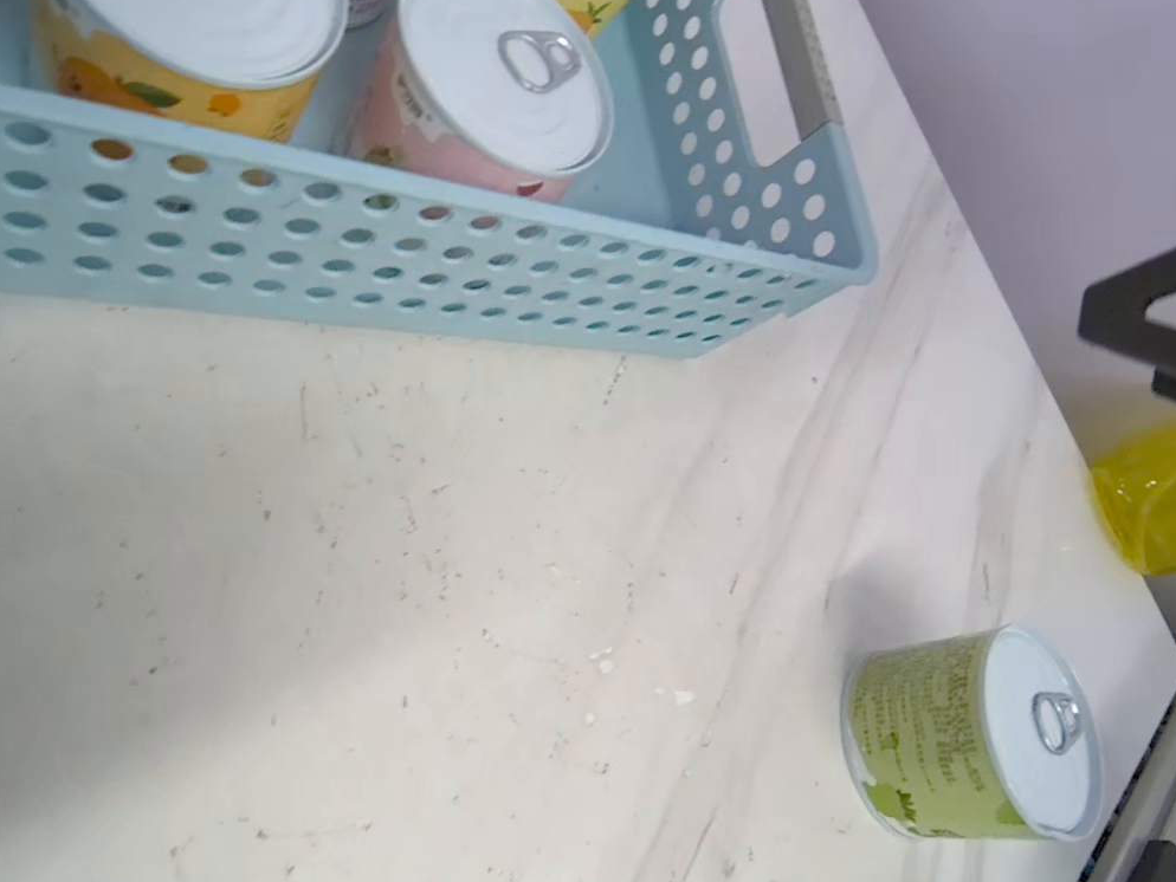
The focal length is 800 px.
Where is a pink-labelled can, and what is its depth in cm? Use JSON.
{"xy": [486, 108], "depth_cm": 23.7}
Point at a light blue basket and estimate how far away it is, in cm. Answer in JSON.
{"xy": [218, 221], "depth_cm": 19.4}
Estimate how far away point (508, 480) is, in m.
0.28
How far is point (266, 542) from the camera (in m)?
0.23
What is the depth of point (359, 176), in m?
0.18
